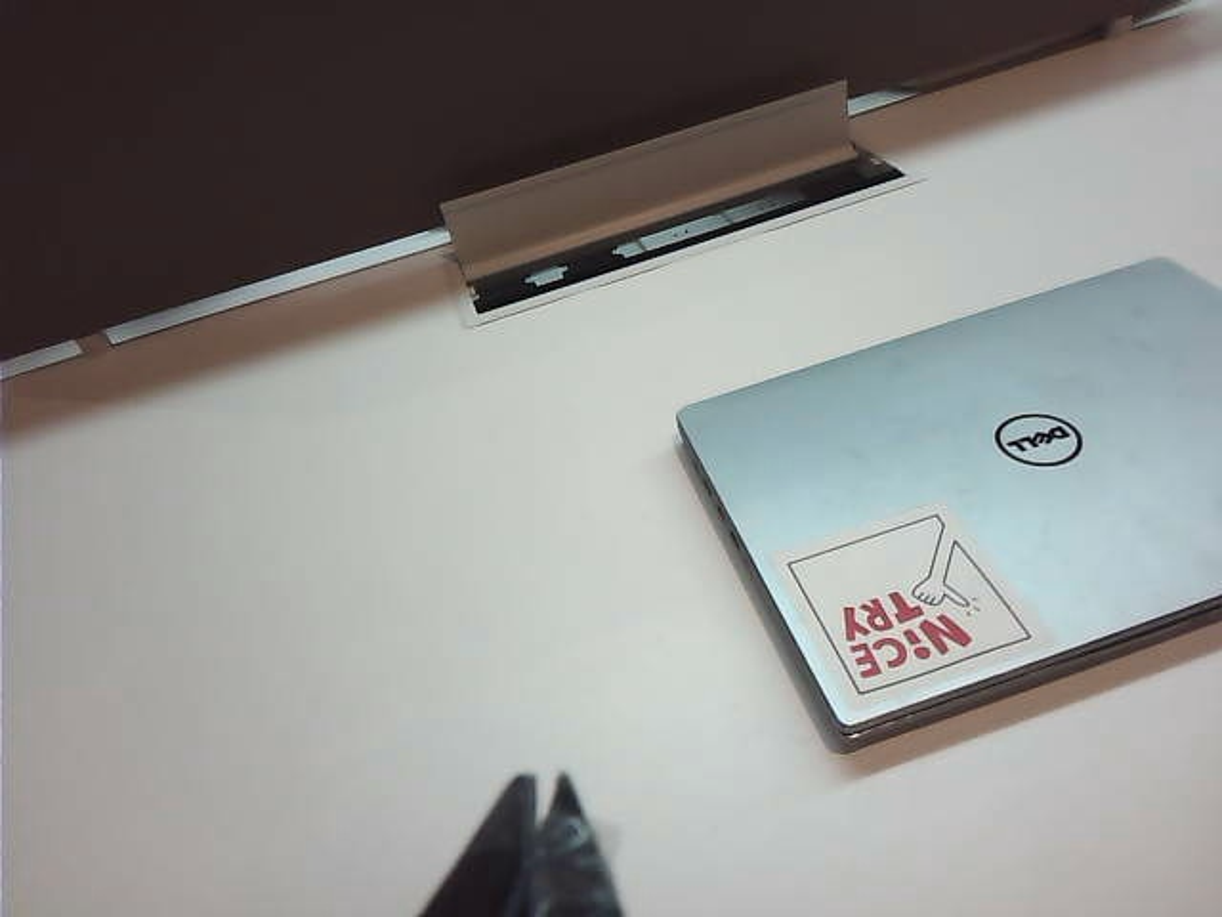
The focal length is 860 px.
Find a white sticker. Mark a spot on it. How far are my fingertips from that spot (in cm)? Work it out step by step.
Where the fingertips would meet: at (542, 808), depth ~ 9.5 cm
White sticker: at (905, 602), depth ~ 38.5 cm
Forward = object depth - fingertip depth = 38.5 - 9.5 = 29.0 cm
Right of the fingertips ~ 13.3 cm
Down from the fingertips ~ 2.5 cm
Straight-line distance = sqrt(forward**2 + right**2 + down**2) = sqrt(29.0**2 + 13.3**2 + 2.5**2) = 32.0 cm
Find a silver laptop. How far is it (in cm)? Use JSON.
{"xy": [969, 507], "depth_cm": 41.9}
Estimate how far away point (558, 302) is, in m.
0.677
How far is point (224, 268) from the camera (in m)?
0.732
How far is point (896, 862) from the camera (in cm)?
32.5
